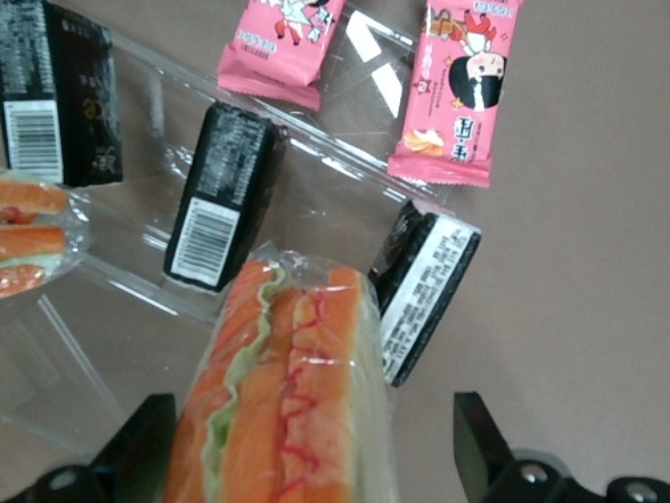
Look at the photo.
Query: what is distance of the sandwich at x=285, y=418 to the camera
In millimeters, please. Answer in JSON.
Result: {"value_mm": 134}
Query: Which one is more distant from the lens: the spot at pixel x=117, y=499 or the spot at pixel x=165, y=337? Answer in JSON.
Result: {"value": "spot at pixel x=165, y=337"}
Query: Can you measure the sandwich at x=285, y=418 to the spot at pixel x=475, y=322? In millimeters, please. Answer in JSON.
Result: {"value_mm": 253}
Query: Which of the spot at pixel x=660, y=491 and the spot at pixel x=558, y=378 is at the greater distance from the camera? Answer in JSON.
Result: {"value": "spot at pixel x=558, y=378"}
Query: If I drew a straight line from the spot at pixel x=168, y=329 to the spot at pixel x=660, y=491, how long would it be? In millimeters, please. Answer in JSON.
Result: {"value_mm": 325}
Query: does the spot at pixel x=475, y=322 sit further than 700 millimeters away from the lens
Answer in JSON.
Result: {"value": false}
Query: How far does the spot at pixel x=168, y=329 lie from the point of view of this shot? In millimeters, please. Answer in JSON.
Result: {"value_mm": 365}
